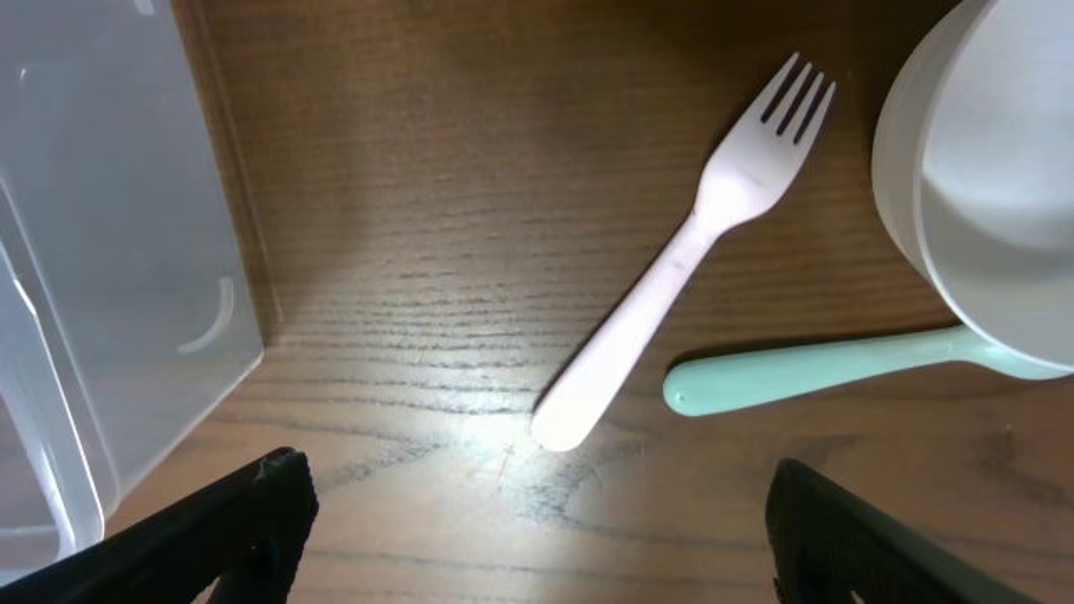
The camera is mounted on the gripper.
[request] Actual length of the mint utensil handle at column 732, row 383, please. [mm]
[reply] 108 mm
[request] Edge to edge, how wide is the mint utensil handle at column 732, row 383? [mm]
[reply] 17 mm
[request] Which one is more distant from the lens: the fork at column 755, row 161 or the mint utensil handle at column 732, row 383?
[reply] The mint utensil handle
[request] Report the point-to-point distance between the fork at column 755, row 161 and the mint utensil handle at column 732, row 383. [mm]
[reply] 80 mm
